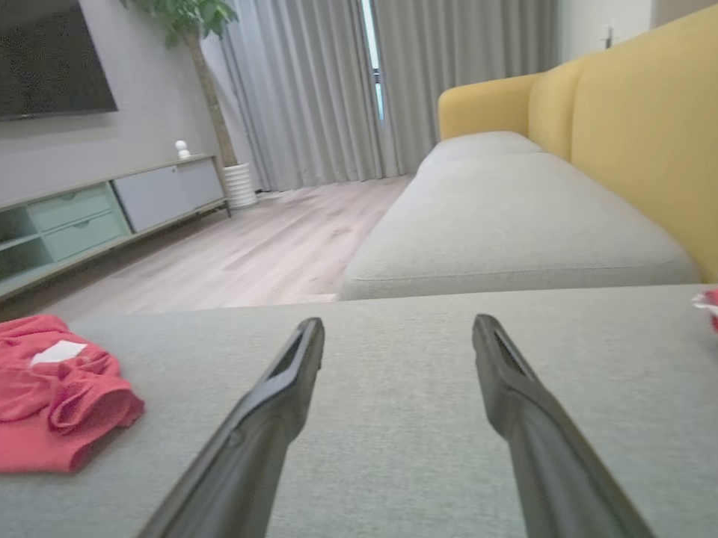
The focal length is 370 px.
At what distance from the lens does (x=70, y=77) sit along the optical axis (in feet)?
7.47

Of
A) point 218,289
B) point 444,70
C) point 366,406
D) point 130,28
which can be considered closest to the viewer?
point 366,406

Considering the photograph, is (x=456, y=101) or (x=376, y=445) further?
(x=456, y=101)

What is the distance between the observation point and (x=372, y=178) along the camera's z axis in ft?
12.15

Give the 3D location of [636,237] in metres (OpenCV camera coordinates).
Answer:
(0.419, -0.049, 0.524)

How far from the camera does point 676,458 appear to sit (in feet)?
0.56

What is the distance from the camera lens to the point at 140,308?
1.61 metres

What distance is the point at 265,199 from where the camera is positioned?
3637 millimetres

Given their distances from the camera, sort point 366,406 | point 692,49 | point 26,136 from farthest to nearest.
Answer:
point 26,136
point 692,49
point 366,406

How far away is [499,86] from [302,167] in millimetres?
2086

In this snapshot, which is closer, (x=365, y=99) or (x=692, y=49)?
(x=692, y=49)

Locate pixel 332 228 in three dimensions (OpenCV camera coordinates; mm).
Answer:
(-154, -239, 2251)

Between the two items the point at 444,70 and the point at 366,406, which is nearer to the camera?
the point at 366,406

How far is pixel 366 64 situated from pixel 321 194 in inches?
47.17

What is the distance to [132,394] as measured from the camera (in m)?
0.29

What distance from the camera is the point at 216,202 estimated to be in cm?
293.8

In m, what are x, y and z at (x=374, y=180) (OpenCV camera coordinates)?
(0.151, -0.833, 3.574)

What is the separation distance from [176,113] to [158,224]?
1176mm

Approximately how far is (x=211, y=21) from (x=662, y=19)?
9.174ft

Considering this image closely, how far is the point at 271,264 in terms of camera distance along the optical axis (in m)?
1.81

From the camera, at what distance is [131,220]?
7.371 ft

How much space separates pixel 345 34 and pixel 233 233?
80.72 inches

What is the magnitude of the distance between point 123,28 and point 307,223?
1865 millimetres
